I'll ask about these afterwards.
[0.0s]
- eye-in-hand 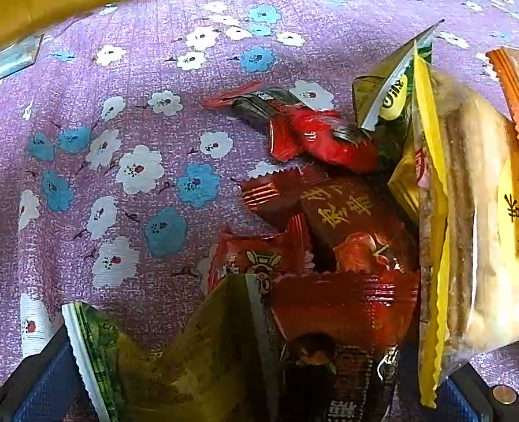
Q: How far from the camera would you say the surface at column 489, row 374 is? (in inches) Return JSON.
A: {"estimate_in": 3.9}
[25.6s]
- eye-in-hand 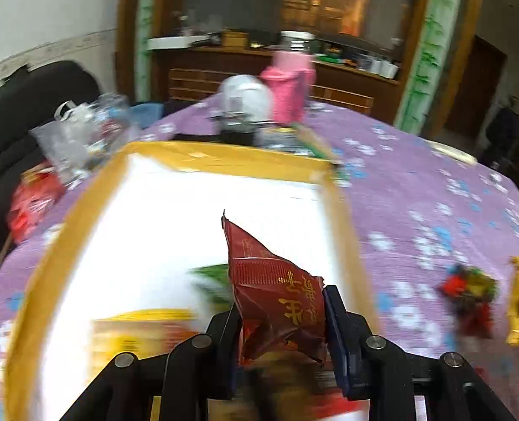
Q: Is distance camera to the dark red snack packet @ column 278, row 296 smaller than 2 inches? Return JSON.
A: {"estimate": false}
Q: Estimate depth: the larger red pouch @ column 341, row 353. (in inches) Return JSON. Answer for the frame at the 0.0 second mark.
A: {"estimate_in": 3.1}
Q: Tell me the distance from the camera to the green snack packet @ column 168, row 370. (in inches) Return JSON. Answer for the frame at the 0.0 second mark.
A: {"estimate_in": 3.0}
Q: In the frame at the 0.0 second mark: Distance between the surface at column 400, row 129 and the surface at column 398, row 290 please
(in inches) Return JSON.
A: {"estimate_in": 2.6}
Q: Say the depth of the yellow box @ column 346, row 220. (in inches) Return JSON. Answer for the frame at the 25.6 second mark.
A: {"estimate_in": 8.3}
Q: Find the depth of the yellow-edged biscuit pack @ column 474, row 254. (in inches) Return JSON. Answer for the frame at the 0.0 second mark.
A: {"estimate_in": 2.7}
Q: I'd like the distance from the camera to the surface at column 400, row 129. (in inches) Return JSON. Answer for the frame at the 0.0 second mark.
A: {"estimate_in": 4.7}
